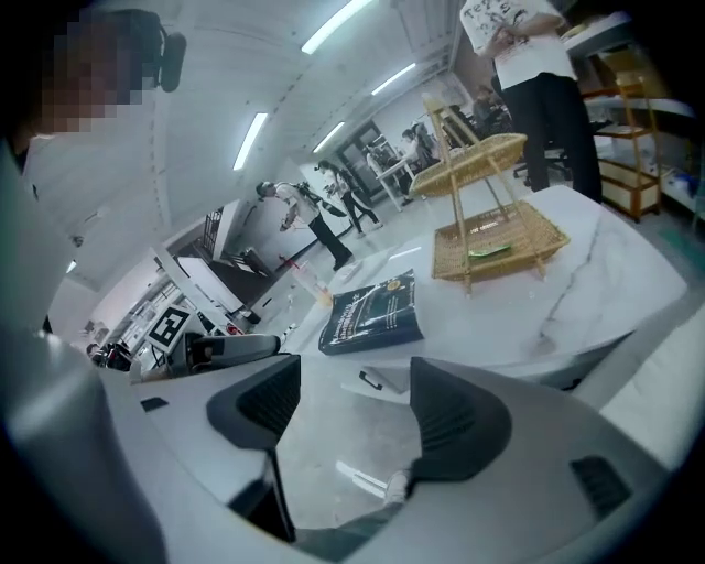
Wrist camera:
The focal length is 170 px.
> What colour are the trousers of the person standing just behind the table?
Black
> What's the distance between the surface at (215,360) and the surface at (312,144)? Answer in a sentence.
From the surface at (215,360) to the surface at (312,144) it is 5.86m.
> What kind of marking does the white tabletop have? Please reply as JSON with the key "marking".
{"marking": "grey marble-like veins"}
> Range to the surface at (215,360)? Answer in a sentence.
Measured from the camera, the surface at (215,360) is 0.14m away.
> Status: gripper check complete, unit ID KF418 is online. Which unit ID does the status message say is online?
KF418
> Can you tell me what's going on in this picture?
A gripper with dark ridged fingers faces a white table holding a book and a two-tier woven basket stand, with several people standing in a large, bright workspace behind it.
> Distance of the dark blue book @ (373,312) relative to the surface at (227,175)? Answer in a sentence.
The surface at (227,175) and the dark blue book @ (373,312) are 4.34m apart.
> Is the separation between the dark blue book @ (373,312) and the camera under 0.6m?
Yes
